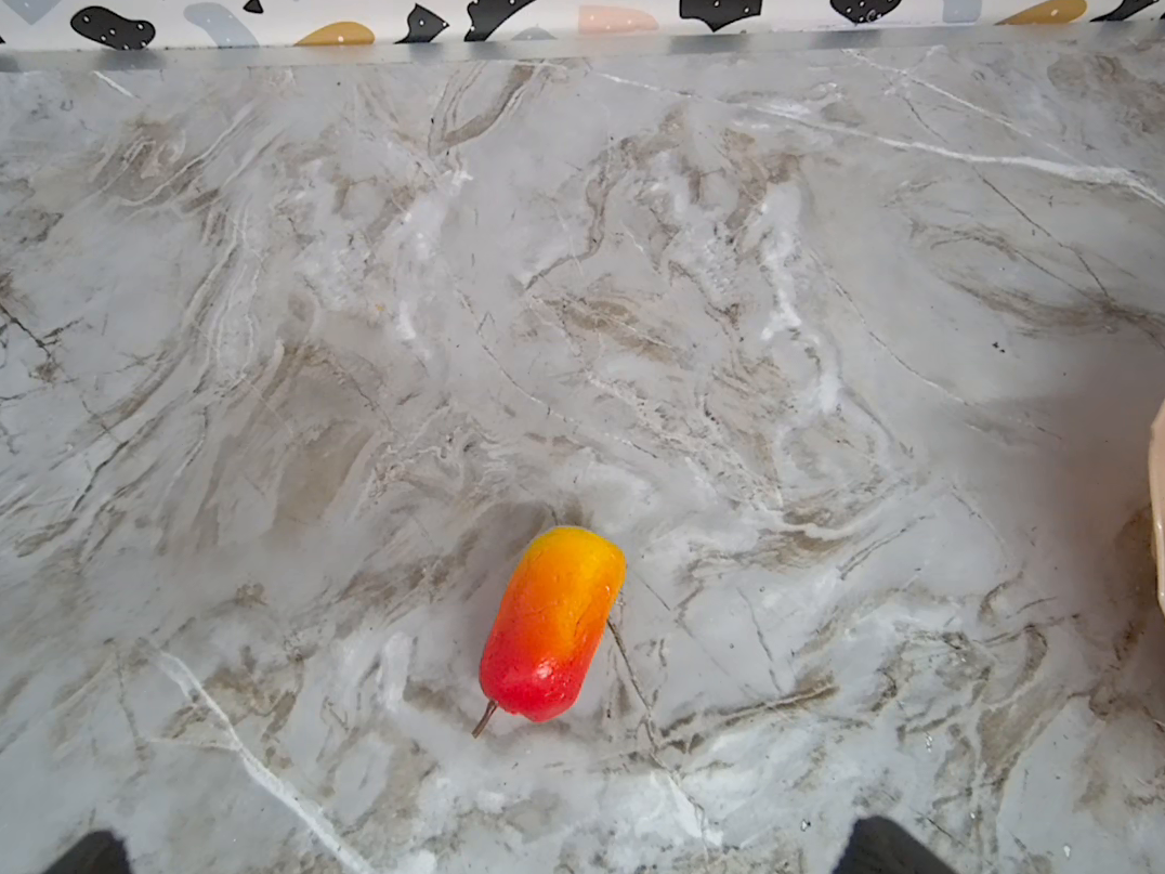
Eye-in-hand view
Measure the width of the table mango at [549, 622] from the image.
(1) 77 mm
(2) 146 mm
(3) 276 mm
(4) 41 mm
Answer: (4)
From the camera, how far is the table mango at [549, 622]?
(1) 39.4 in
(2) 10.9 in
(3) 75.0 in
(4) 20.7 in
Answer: (2)
